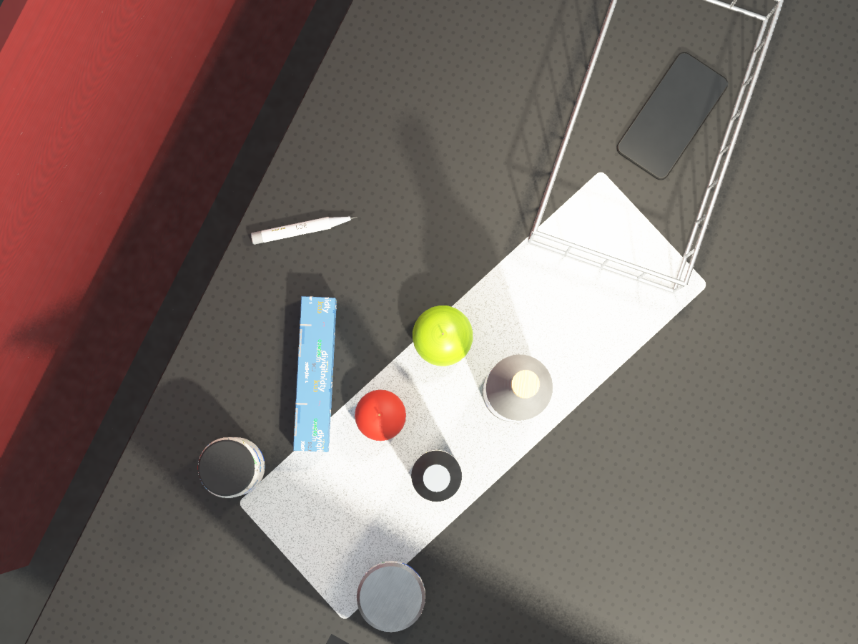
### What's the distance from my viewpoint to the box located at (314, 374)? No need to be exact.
approx. 196 centimetres

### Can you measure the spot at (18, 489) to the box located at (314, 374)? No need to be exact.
approx. 65 centimetres

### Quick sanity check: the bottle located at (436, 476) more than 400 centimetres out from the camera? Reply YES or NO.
NO

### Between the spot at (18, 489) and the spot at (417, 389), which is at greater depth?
the spot at (18, 489)

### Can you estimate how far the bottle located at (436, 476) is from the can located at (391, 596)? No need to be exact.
approx. 25 centimetres

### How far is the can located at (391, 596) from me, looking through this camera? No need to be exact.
approx. 194 centimetres

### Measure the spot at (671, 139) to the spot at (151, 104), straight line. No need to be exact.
approx. 67 centimetres

